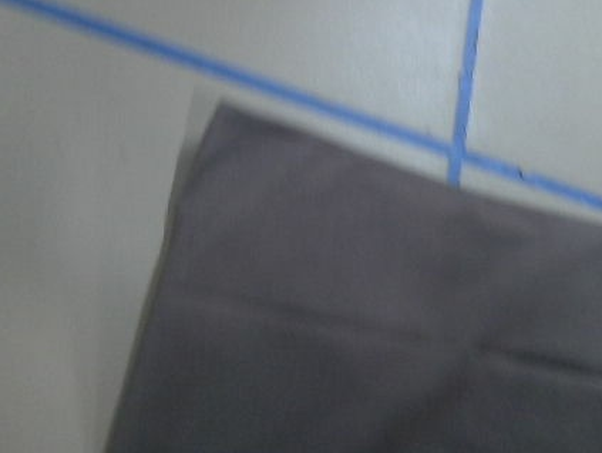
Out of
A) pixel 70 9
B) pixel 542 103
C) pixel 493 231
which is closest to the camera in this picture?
pixel 70 9

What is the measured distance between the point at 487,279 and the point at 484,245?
2.2cm

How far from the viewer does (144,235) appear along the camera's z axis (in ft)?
1.19

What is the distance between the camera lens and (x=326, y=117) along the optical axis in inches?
16.20

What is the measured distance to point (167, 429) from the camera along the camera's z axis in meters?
0.33

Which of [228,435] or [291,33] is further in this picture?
[291,33]

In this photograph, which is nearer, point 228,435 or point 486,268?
point 228,435

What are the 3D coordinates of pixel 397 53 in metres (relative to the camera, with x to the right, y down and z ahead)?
(0.064, -0.114, 0.439)

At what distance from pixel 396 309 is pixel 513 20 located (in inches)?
9.27

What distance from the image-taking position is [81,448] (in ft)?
1.07

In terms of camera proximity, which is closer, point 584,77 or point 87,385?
point 87,385

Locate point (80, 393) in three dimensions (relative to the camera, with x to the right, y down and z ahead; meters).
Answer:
(-0.110, 0.084, 0.333)

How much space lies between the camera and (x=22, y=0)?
379 mm

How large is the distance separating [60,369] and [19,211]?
0.277 feet

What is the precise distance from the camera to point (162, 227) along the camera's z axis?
36.6 centimetres

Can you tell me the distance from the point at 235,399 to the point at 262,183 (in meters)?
0.12

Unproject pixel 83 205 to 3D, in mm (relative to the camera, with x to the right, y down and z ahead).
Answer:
(-115, -11, 358)

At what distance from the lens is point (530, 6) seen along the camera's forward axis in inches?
18.95

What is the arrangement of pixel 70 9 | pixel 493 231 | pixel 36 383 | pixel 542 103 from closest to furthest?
pixel 36 383
pixel 70 9
pixel 493 231
pixel 542 103

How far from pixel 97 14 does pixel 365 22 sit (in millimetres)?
166

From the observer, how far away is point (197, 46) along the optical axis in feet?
1.32

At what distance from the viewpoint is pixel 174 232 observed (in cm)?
36.5

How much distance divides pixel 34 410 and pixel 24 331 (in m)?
0.04
